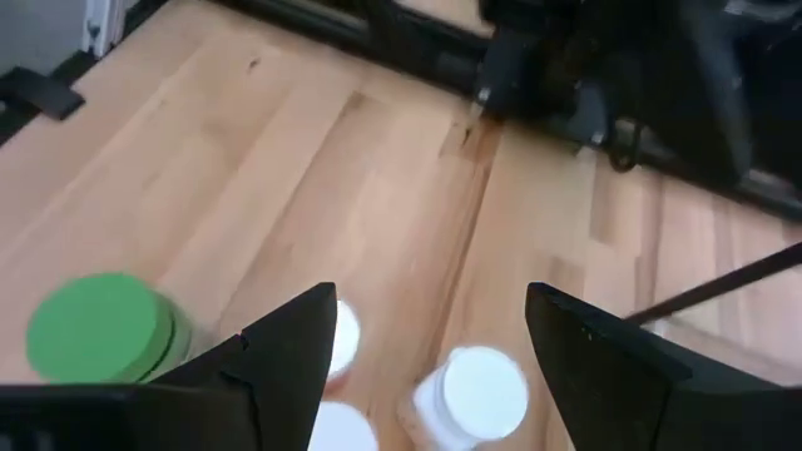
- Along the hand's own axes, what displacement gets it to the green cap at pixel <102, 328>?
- left by 12.3cm; down by 3.4cm; forward by 3.4cm
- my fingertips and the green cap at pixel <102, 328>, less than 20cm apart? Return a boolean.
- true
